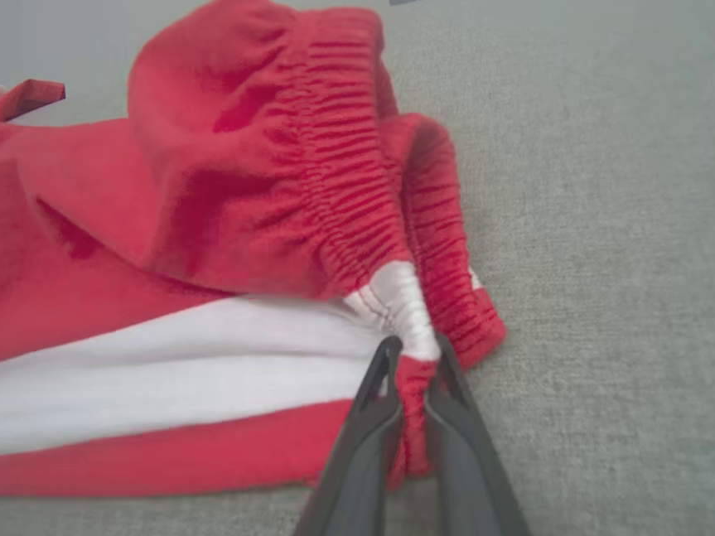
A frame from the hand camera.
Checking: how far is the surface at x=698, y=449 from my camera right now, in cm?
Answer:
7 cm.
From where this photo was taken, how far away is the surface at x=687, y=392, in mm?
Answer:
73 mm.
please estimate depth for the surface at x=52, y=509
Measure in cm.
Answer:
11 cm.
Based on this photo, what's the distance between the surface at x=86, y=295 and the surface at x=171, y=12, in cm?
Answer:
66 cm.
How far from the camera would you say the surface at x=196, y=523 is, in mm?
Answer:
93 mm.
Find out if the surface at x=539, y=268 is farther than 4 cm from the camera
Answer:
Yes.
